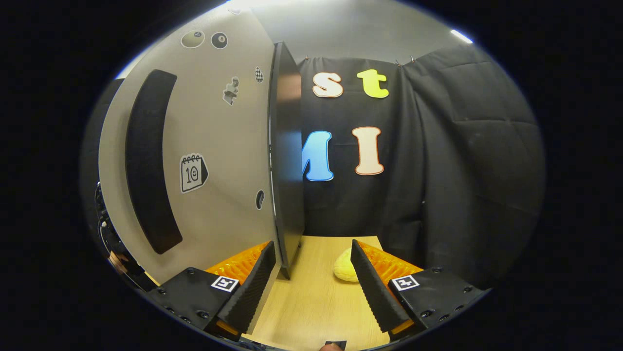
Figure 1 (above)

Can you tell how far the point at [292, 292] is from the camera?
13.9 inches
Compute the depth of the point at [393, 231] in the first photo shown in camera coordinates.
29.8 inches
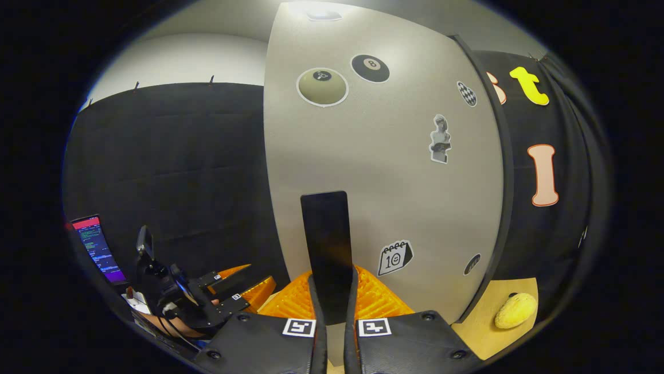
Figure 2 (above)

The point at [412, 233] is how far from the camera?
6.5 inches
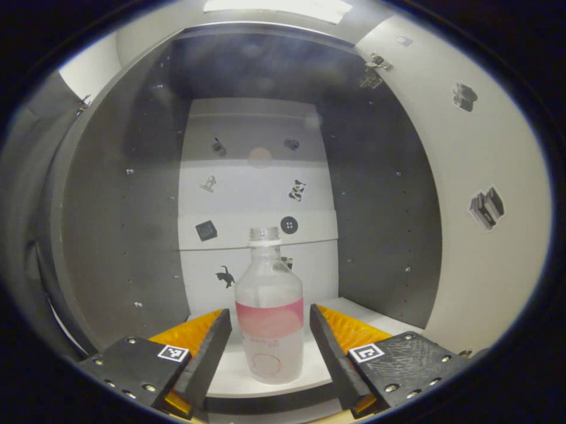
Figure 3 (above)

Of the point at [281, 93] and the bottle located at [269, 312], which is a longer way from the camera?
The point at [281, 93]
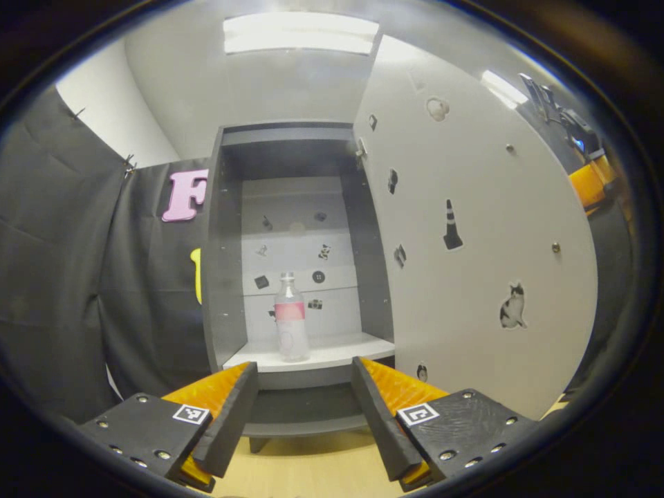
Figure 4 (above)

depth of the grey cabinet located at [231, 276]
21.1 inches
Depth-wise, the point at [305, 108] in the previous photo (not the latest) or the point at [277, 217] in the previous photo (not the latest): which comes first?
The point at [277, 217] in the previous photo (not the latest)
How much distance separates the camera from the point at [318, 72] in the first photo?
30.7 inches
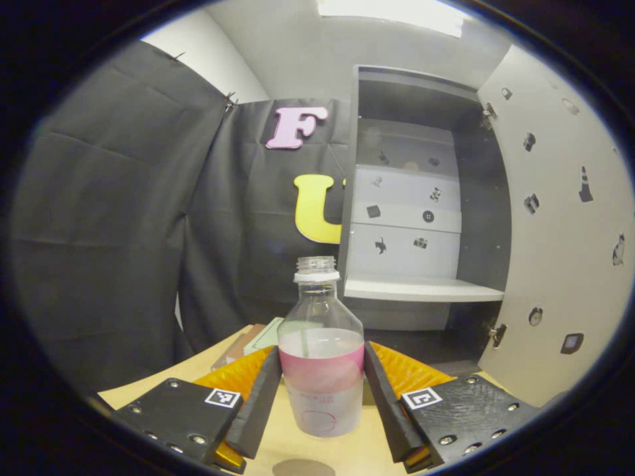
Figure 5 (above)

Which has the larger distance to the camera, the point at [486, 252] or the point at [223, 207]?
The point at [223, 207]
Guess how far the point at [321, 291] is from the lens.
4.9 inches
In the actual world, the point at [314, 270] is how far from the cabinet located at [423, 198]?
25.6 inches
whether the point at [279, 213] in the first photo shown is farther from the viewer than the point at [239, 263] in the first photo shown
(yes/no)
Yes
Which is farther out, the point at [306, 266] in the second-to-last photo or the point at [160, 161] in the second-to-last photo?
The point at [160, 161] in the second-to-last photo
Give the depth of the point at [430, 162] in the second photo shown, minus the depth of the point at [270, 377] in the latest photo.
2.7 inches
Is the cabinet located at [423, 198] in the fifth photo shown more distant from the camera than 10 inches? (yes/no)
Yes
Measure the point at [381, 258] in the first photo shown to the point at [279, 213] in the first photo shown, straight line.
12.3 inches
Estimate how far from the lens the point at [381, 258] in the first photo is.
4.0 inches
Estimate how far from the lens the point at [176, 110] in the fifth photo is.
26.8 inches
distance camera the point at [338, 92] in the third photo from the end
14.8 inches
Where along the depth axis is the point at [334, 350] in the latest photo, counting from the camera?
4.2 inches
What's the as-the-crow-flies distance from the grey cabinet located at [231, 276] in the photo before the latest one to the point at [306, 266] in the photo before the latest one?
10.2 inches
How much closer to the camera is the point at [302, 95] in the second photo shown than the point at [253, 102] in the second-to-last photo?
62.9 inches
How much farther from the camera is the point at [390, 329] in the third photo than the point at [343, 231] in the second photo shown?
4.3 inches
